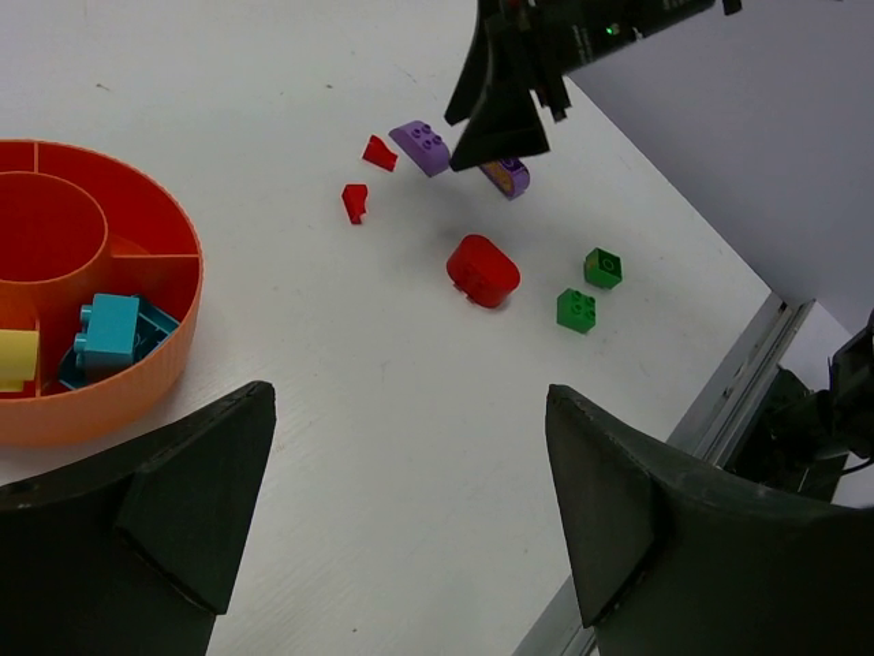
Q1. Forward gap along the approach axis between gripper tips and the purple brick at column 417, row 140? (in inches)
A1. 15.8 inches

